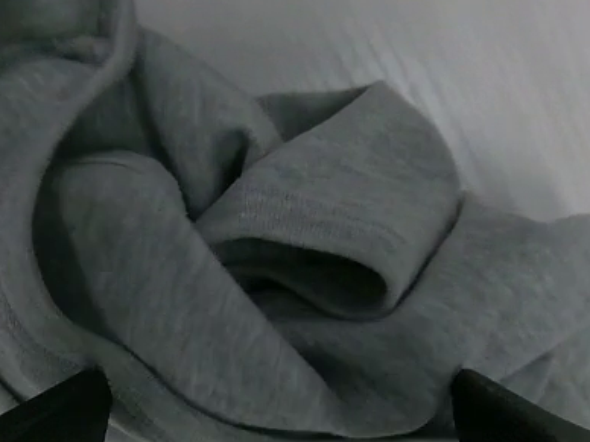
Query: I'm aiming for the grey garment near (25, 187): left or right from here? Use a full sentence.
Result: Compared with the jaws, the grey garment near (25, 187) is off to the left.
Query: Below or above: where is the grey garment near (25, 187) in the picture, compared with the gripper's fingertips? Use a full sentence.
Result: The grey garment near (25, 187) appears above the gripper's fingertips in the picture.
